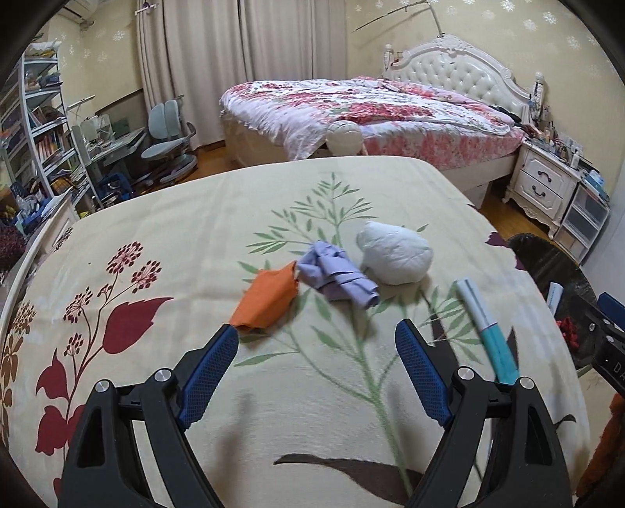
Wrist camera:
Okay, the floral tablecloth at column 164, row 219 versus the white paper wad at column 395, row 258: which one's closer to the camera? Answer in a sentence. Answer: Of the white paper wad at column 395, row 258 and the floral tablecloth at column 164, row 219, the one nearer the lens is the white paper wad.
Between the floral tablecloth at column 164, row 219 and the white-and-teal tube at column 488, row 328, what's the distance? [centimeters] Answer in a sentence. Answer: The floral tablecloth at column 164, row 219 and the white-and-teal tube at column 488, row 328 are 36.3 cm apart.
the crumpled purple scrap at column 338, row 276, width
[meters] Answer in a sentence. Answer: To fit around the crumpled purple scrap at column 338, row 276, the fingers should spread 0.032 m.
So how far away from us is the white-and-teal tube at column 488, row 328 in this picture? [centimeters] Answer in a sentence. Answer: The estimated depth of the white-and-teal tube at column 488, row 328 from the camera is 13.3 cm.
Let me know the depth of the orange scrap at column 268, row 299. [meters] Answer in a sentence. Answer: In camera coordinates, the orange scrap at column 268, row 299 has a depth of 0.149 m.
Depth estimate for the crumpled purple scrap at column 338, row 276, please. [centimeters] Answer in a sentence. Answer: The z-distance from the camera to the crumpled purple scrap at column 338, row 276 is 15.9 cm.
